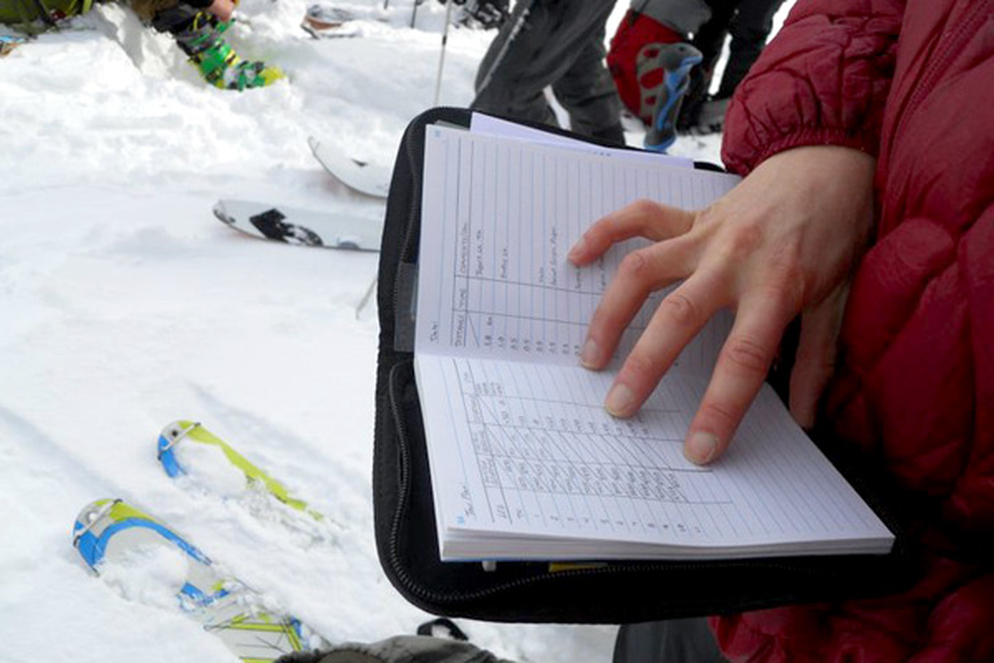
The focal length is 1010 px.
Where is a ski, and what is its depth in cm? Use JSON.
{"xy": [300, 226], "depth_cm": 206.5}
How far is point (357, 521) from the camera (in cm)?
138.8
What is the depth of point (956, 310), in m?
0.708
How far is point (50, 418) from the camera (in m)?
1.442
